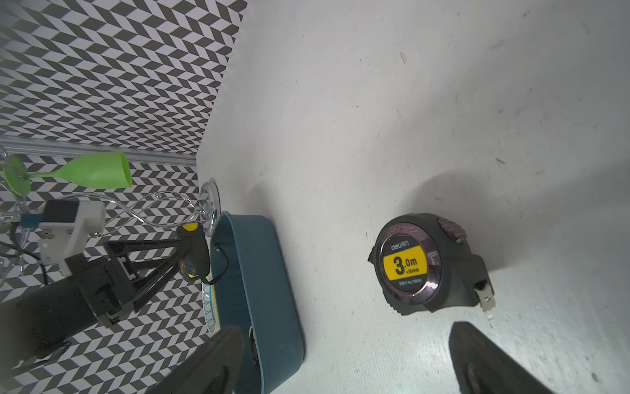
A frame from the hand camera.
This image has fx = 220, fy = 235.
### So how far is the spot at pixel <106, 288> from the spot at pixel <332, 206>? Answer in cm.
Somewhere around 25.1 cm.

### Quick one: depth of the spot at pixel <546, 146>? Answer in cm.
That's 11.2 cm.

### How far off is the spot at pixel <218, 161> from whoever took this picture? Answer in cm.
Looks like 53.1 cm.

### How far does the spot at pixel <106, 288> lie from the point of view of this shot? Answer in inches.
It's roughly 9.0 in from the lens.

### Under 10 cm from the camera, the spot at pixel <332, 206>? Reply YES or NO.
NO

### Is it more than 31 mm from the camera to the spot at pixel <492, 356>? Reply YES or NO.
YES

